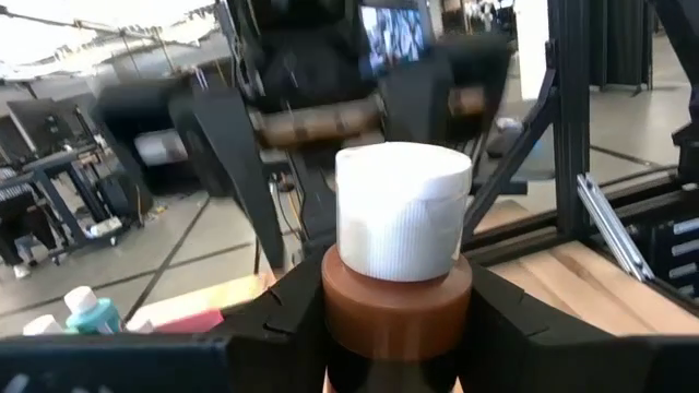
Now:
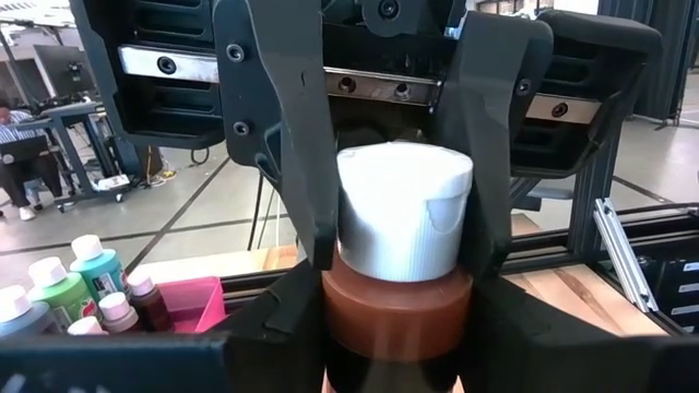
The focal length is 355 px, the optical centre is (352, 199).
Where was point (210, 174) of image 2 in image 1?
[202, 203]
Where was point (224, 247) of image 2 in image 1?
[226, 275]
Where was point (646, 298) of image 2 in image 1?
[640, 266]
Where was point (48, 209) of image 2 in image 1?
[43, 263]
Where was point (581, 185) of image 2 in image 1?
[561, 163]
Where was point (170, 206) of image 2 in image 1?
[167, 242]
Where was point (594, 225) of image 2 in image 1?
[580, 201]
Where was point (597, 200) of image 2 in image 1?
[579, 176]
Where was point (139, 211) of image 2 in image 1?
[135, 251]
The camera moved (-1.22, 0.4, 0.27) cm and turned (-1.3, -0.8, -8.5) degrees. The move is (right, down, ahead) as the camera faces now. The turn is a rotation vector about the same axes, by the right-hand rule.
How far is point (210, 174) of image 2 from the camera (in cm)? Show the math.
Same point in image 1: (202, 203)
Lens distortion: small
With the camera's turn undone = (202, 203) rotated by (1.3, 0.8, 8.5) degrees = (209, 173)
Disparity in x = 209 − 210 = -1 px, too small to triangulate
Estimated depth ≈ 401.9 cm
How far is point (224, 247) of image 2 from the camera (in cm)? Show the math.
Same point in image 1: (226, 275)
Lens distortion: small
With the camera's turn undone = (226, 275) rotated by (1.3, 0.8, 8.5) degrees = (223, 247)
Disparity in x = 223 − 224 = -1 px, too small to triangulate
Estimated depth ≈ 246.5 cm
